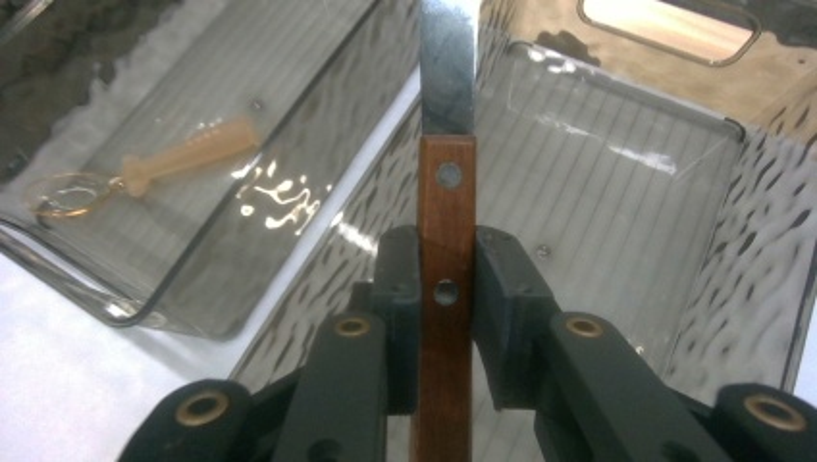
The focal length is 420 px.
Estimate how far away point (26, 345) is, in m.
0.22
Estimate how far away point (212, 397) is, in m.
0.06
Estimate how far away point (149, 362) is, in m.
0.21
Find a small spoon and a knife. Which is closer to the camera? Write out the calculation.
Small spoon: at (66, 195), depth ~ 24.7 cm
Knife: at (444, 29), depth ~ 8.4 cm
Depths: 8.4 < 24.7
Answer: knife
